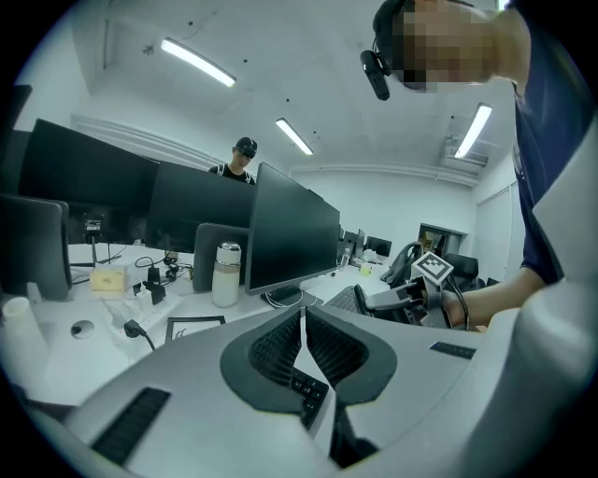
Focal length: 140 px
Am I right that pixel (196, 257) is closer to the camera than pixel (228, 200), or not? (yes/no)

Yes

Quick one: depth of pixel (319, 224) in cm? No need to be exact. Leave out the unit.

55

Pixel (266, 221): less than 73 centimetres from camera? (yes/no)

Yes

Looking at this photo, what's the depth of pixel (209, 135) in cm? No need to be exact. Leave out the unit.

218

